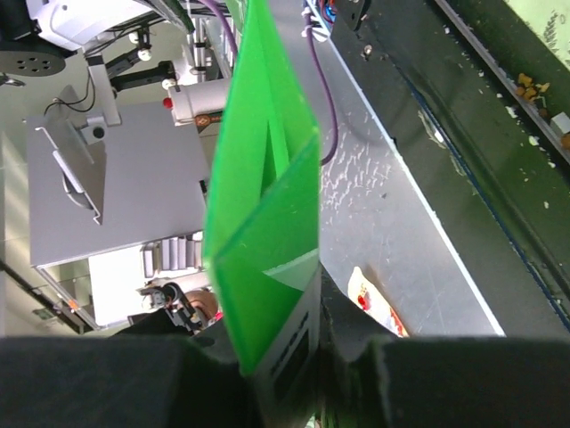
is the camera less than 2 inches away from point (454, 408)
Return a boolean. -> true
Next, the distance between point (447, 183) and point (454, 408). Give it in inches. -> Close to 13.0 inches.
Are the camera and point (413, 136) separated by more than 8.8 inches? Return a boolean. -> true
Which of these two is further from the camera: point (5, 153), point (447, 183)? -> Farther: point (5, 153)
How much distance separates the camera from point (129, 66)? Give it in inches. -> That's 50.9 inches.
